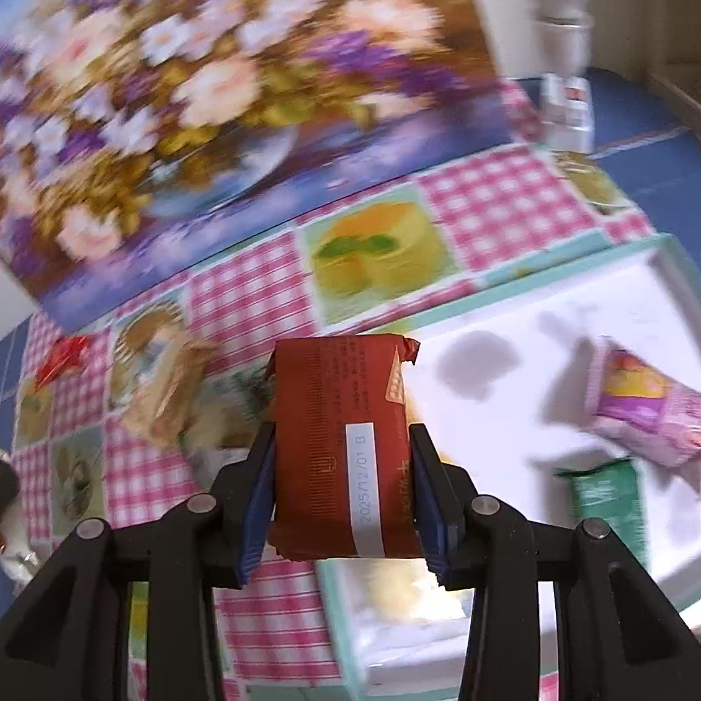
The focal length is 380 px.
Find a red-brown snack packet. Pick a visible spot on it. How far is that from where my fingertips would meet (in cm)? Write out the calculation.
Where the fingertips would meet: at (341, 436), depth ≈ 12.9 cm
Red-brown snack packet: at (340, 446), depth ≈ 10.5 cm
Ahead = object depth - fingertip depth = 10.5 - 12.9 = -2.4 cm
Right of the fingertips ≈ 0.0 cm
Down from the fingertips ≈ -0.3 cm
Total distance = sqrt(ahead^2 + right^2 + down^2) = sqrt((-2.4)^2 + 0.0^2 + (-0.3)^2) = 2.4 cm
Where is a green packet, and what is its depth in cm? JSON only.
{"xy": [610, 506], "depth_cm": 14.6}
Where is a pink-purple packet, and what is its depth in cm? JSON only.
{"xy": [655, 412], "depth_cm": 14.7}
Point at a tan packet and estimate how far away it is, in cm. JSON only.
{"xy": [167, 397], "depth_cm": 27.7}
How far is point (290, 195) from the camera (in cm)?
34.0
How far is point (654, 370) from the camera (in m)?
0.160
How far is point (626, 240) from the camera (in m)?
0.231
